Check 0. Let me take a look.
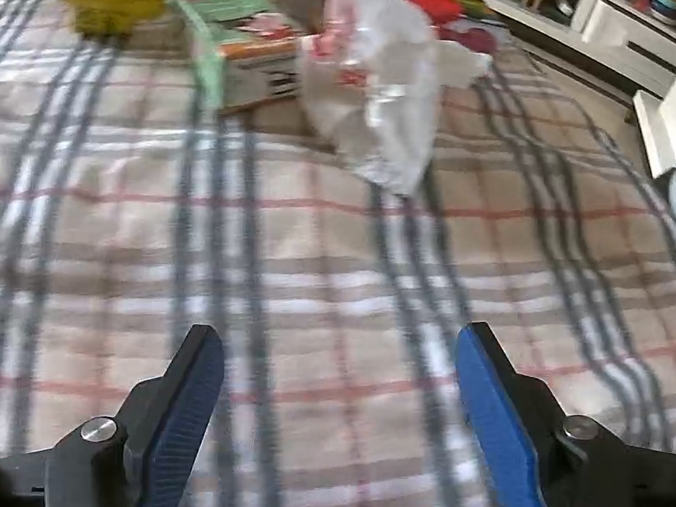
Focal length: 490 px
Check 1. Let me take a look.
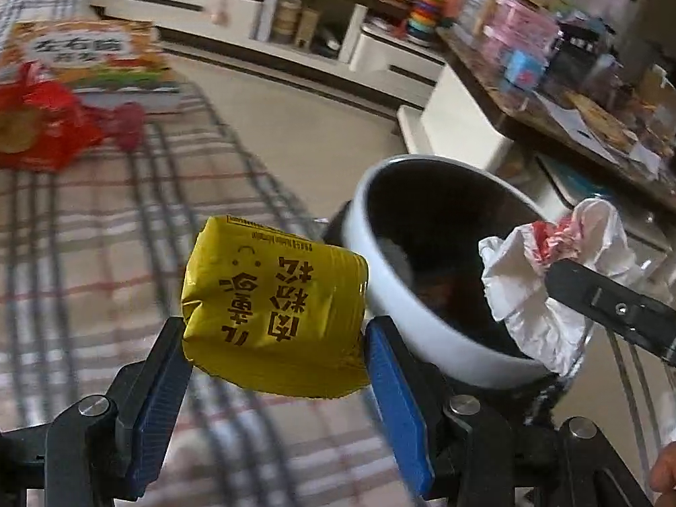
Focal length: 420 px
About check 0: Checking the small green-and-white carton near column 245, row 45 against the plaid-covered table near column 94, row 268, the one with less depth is the plaid-covered table.
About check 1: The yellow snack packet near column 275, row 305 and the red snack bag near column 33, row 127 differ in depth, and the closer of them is the yellow snack packet.
